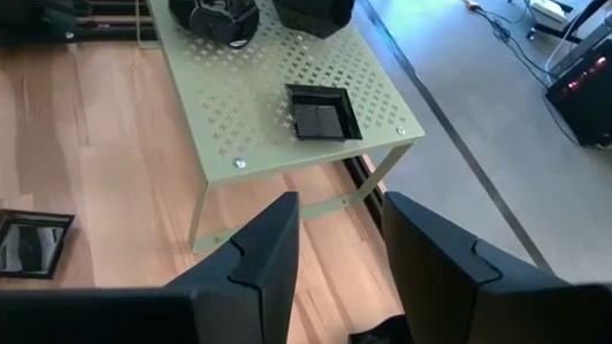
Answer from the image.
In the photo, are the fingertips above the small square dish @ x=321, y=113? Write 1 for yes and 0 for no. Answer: 0
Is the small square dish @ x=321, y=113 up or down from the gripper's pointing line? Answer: down
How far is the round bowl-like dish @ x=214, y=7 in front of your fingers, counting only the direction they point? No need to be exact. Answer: 29 centimetres
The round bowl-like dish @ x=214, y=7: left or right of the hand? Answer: left
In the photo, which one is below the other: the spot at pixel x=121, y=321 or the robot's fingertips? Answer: the spot at pixel x=121, y=321
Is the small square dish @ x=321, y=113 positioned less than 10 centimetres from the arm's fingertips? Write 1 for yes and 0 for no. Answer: 0
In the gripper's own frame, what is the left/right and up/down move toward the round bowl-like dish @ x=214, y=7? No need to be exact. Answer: left 10 centimetres, up 5 centimetres
